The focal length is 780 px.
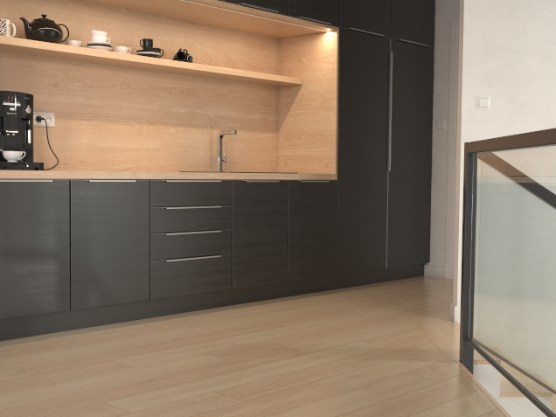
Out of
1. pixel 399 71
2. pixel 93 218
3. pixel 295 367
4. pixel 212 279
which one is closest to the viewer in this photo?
pixel 295 367

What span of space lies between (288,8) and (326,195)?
1.31 metres

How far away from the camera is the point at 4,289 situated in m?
3.89

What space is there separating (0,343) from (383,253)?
306 centimetres

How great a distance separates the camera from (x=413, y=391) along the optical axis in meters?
3.03

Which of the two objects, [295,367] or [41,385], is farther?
[295,367]

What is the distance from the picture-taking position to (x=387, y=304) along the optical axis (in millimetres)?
5043

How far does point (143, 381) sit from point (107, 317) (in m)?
1.25

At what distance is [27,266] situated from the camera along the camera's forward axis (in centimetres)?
396

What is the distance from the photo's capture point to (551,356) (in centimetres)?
237

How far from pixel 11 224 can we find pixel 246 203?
1.55 metres

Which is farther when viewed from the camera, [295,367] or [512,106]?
[512,106]

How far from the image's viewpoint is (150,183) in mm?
4463

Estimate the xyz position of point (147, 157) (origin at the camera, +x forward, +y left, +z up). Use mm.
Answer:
(5153, 855, 332)

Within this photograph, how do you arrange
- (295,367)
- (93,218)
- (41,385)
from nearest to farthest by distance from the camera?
(41,385) < (295,367) < (93,218)

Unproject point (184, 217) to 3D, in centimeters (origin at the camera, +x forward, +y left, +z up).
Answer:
(464, 55, -5)

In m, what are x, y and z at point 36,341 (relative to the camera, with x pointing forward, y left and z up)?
(3.93, 1.20, -0.66)

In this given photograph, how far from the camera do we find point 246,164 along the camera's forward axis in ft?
18.9

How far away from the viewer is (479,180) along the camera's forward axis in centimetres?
329

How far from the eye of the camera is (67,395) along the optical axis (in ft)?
9.78

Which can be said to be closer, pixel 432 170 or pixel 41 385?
pixel 41 385

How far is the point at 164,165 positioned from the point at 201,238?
0.75 metres

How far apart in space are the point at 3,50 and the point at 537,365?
11.0ft
